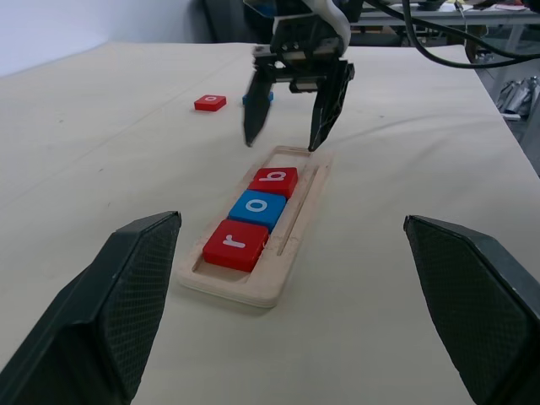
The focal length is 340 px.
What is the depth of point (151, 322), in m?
0.079
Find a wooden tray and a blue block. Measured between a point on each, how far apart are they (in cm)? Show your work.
Wooden tray: pixel (259, 287), depth ≈ 18.1 cm
Blue block: pixel (256, 207), depth ≈ 22.8 cm
Difference across the image ≈ 4.3 cm
Depth difference = 22.8 - 18.1 = 4.7 cm
Total distance = sqrt(difference across the image^2 + depth difference^2) = sqrt(4.3^2 + 4.7^2) = 6.4 cm
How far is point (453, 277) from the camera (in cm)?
7.9
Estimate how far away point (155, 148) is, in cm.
34.4
